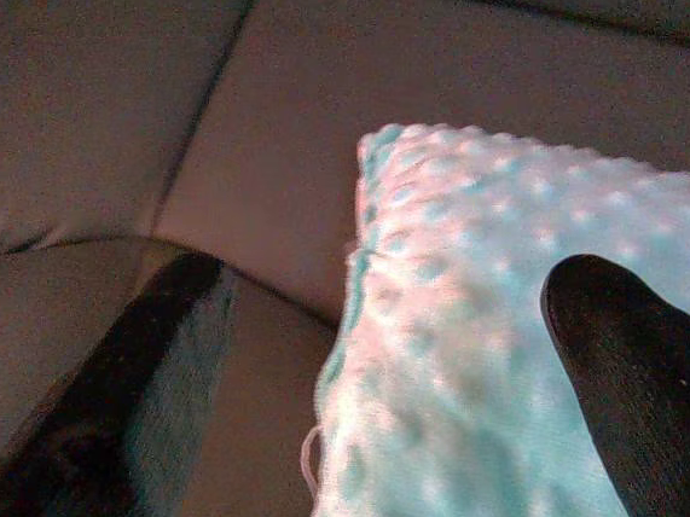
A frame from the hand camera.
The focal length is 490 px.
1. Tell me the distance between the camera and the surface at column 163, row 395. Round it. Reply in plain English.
It's roughly 3 inches from the lens.
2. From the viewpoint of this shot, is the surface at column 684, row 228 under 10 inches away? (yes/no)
Yes.
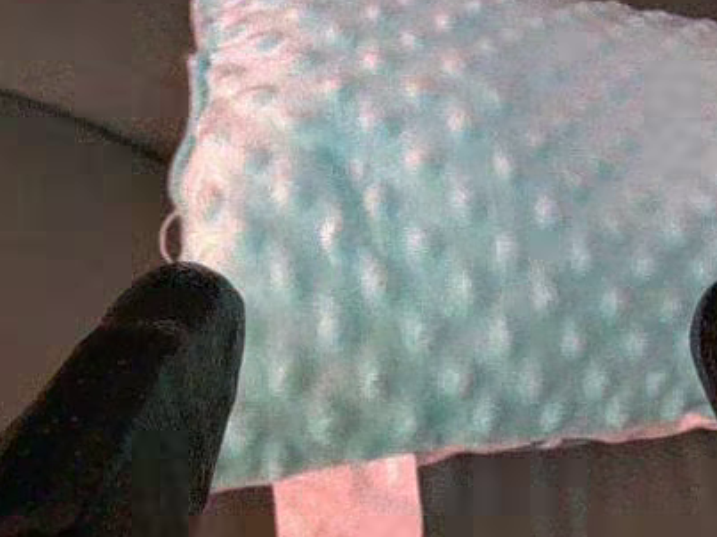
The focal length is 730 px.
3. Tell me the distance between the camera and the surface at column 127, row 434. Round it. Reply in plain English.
It's roughly 3 inches from the lens.
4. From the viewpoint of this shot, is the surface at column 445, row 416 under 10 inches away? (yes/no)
Yes.
